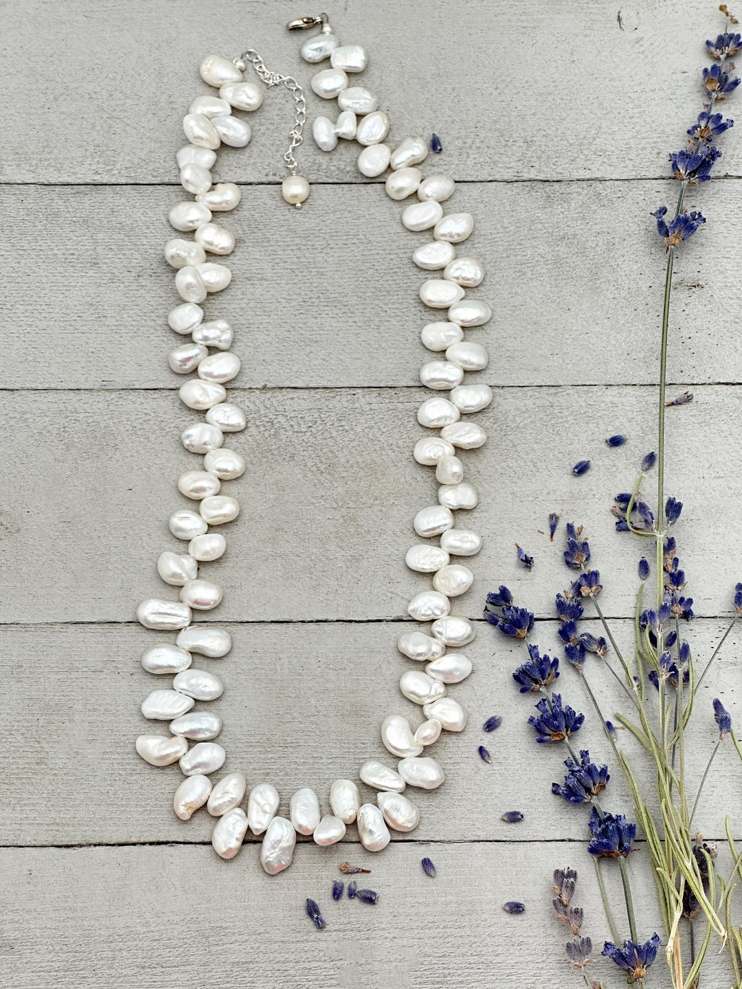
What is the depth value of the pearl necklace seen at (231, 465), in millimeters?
322

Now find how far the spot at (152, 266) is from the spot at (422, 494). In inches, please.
3.7

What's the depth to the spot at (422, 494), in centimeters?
32.5

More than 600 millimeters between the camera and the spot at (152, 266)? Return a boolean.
false

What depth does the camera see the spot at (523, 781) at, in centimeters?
30.7

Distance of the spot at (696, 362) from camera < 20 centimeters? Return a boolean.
false

